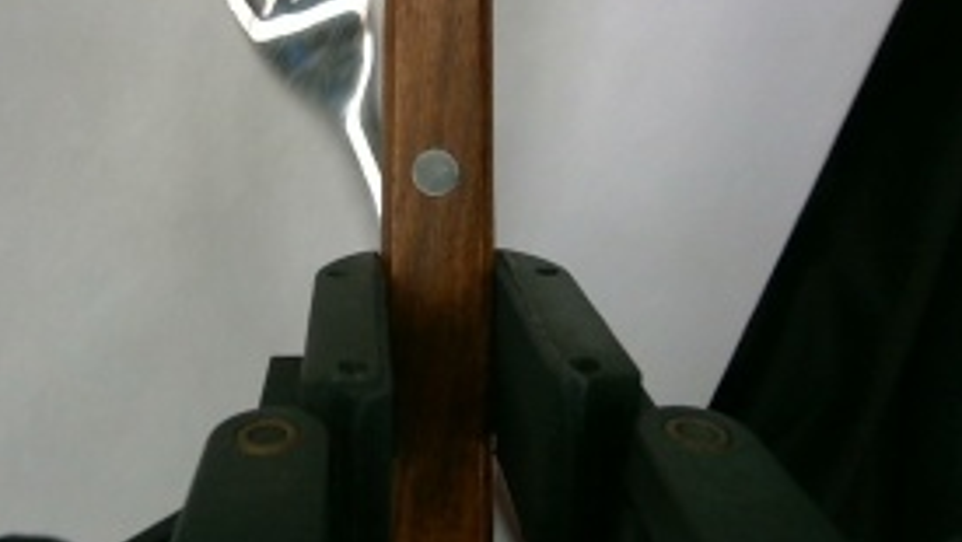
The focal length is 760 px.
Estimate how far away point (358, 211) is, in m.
0.152
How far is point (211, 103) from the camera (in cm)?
15.1
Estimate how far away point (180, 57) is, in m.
0.151
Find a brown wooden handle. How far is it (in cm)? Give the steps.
Pixel: (439, 26)
Opposite edges: (383, 251), (491, 251)
Size in pixels = 491 − 383 = 108 px
Physical size ≈ 1.2 cm
Depth = focal length × physical size ÷ size in pixels = 760 × 1.2 ÷ 108 = 8.4 cm
